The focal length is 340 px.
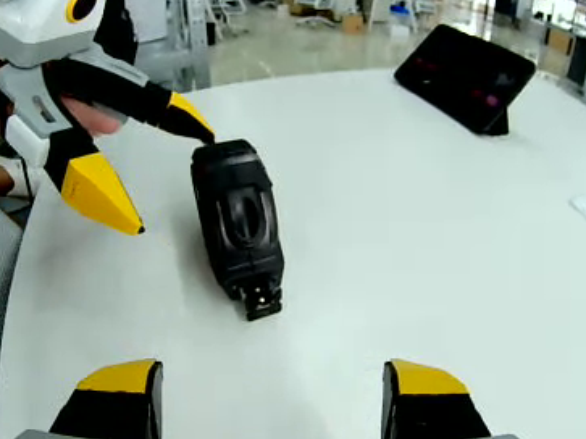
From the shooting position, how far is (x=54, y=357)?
177mm

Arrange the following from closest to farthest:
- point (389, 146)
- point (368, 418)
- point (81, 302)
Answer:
point (368, 418) → point (81, 302) → point (389, 146)

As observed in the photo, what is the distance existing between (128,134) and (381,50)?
11.318 feet

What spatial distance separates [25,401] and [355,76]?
2.029 ft

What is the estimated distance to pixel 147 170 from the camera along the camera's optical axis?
0.338 meters

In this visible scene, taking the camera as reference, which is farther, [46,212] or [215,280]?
[46,212]

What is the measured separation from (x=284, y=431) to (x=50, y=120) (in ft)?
0.675

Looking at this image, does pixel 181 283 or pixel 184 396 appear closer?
pixel 184 396

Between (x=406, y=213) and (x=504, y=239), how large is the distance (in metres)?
0.098

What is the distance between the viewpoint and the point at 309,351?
199 millimetres

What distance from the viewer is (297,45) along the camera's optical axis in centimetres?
322.9

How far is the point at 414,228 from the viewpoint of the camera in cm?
27.8

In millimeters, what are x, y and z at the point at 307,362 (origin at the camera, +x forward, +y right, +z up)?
(193, 9, -86)

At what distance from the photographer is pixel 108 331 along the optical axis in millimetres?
199

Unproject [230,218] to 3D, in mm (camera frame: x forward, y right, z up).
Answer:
(196, -36, 0)

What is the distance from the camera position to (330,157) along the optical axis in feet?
1.170

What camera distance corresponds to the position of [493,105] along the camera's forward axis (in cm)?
40.0

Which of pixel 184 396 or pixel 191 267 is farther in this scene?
pixel 191 267

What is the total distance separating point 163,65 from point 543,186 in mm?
1005

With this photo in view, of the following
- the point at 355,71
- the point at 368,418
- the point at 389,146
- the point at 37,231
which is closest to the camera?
the point at 368,418

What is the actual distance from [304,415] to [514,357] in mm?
146

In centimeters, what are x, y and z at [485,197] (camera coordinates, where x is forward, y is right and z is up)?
(31.0, 19.6, 1.9)

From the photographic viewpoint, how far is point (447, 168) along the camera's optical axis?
1.139 feet
